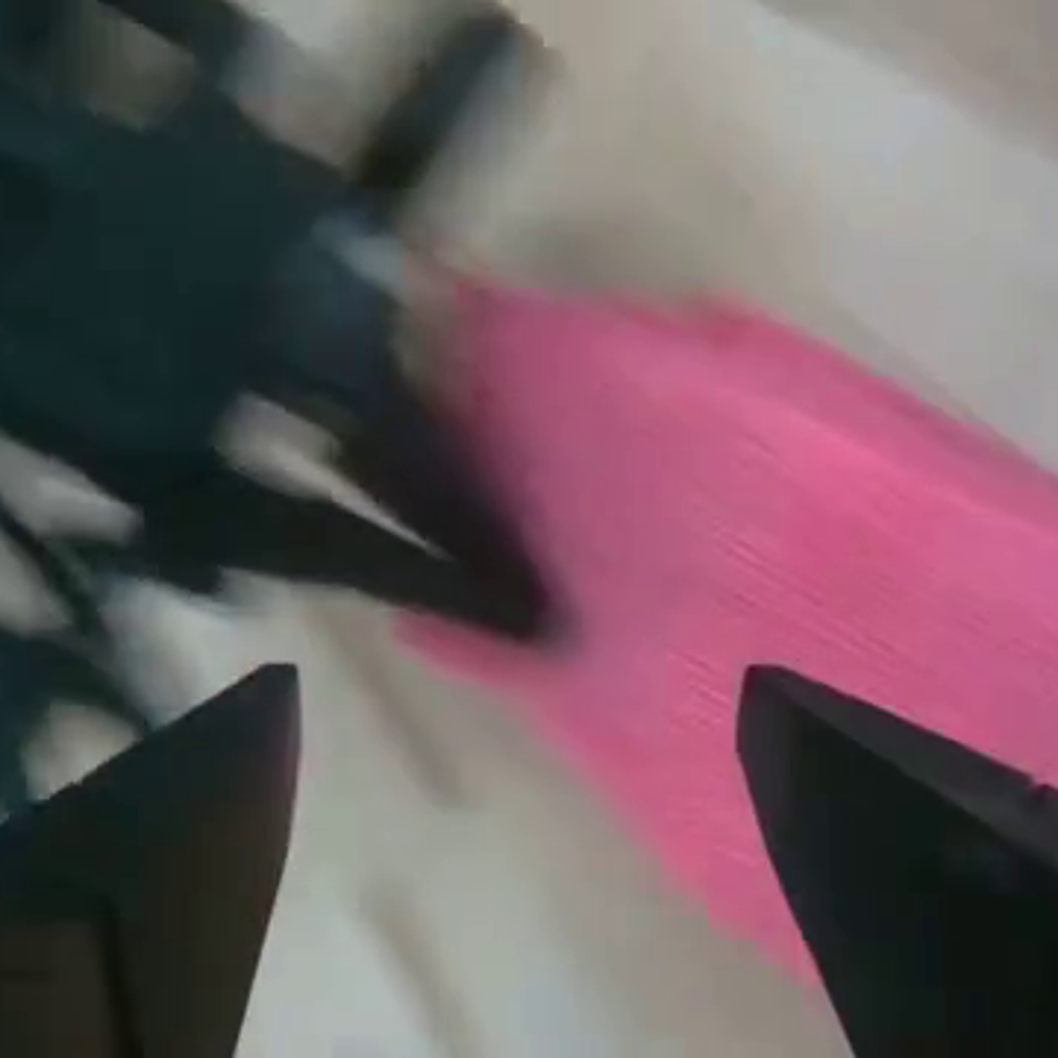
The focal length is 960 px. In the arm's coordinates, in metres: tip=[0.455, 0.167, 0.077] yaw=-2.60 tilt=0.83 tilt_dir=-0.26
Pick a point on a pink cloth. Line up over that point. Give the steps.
Pink cloth: at (868, 621)
Where the gripper would land: (764, 708)
Gap right in the picture ≈ 0.020 m
Gap up in the picture ≈ 0.015 m
Picture right, in the arm's axes = (cos(yaw), sin(yaw)) = (cos(-2.60), sin(-2.60)) = (-0.857, -0.516)
Picture up, in the arm's axes = (-sin(yaw), cos(yaw)) = (0.516, -0.857)
Move = gap right × picture right + gap up × picture up = 0.020 × (-0.857, -0.516) + 0.015 × (0.516, -0.857) = (-0.009, -0.023) m
Goal = tip + move = (0.455, 0.167) + (-0.009, -0.023) = (0.446, 0.144) m
Length of the move = √((-0.009)² + (-0.023)²) = 0.025 m
Already lined up (within 0.02 m)? 0.025 ≥ 0.02, so no
